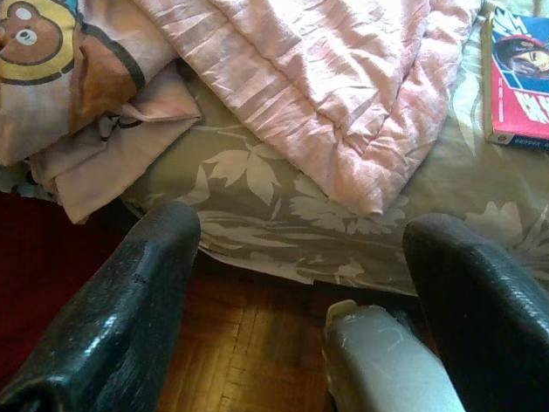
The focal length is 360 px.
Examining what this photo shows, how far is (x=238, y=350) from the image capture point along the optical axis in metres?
0.65

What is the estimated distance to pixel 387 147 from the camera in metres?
0.29

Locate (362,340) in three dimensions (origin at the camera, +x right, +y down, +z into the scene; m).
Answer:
(0.064, 0.099, 0.256)

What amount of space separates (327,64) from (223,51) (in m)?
0.09

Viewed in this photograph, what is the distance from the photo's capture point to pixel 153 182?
1.177 ft

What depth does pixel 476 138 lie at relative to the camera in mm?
296

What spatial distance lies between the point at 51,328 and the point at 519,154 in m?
0.34

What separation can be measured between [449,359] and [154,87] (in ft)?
1.01

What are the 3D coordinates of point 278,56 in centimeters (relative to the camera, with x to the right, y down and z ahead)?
(0.3, -13.0, 30.6)

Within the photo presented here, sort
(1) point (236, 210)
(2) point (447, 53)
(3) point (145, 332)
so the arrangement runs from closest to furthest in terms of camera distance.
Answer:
(3) point (145, 332) < (2) point (447, 53) < (1) point (236, 210)

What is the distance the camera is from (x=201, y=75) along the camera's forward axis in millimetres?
304

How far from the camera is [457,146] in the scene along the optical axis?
297mm

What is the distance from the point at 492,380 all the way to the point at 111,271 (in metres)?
0.07

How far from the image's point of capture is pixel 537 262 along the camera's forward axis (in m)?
0.33

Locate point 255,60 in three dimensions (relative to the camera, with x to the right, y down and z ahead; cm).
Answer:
(-1.7, -12.7, 30.8)

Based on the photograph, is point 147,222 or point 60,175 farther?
point 60,175

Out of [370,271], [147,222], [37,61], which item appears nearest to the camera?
[147,222]

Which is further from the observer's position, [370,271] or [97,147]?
[370,271]

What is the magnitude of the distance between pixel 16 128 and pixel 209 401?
21.34 inches

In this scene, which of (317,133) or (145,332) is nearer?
(145,332)

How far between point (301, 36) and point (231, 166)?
14.0cm

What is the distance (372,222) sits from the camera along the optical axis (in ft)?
1.07

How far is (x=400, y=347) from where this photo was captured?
236mm
